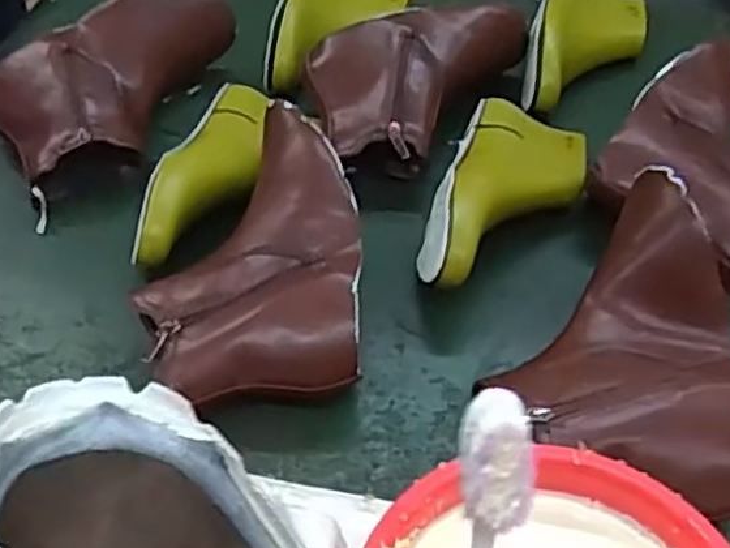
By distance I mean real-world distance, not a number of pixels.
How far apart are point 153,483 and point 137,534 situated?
1.5 cm

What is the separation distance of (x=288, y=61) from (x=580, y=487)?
1.726 feet

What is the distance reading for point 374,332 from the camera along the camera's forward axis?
645 mm

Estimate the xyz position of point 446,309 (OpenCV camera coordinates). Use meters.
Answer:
(0.064, 0.028, 0.667)

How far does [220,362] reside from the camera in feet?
1.841

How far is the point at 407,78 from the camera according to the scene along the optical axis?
2.473 feet

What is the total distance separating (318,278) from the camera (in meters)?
0.583

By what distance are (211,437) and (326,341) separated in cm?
31.2

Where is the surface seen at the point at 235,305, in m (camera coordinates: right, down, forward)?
(-0.090, 0.022, 0.584)

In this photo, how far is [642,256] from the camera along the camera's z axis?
59.4 cm

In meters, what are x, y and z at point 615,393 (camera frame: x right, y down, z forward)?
(0.160, 0.076, 0.539)

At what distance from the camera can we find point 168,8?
0.847 m

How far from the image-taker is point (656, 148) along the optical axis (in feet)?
2.256

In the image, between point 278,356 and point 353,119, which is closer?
point 278,356

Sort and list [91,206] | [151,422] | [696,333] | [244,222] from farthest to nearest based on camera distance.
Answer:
[91,206], [244,222], [696,333], [151,422]

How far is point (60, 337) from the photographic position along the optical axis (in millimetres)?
637

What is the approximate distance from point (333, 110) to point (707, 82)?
0.331 m

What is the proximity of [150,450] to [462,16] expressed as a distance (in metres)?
0.629

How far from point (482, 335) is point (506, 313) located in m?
0.033

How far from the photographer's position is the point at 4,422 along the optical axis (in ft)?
0.777

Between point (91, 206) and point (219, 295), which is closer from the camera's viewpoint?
point (219, 295)

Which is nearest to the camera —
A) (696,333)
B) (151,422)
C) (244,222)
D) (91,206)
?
(151,422)

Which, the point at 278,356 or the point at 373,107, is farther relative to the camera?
the point at 373,107
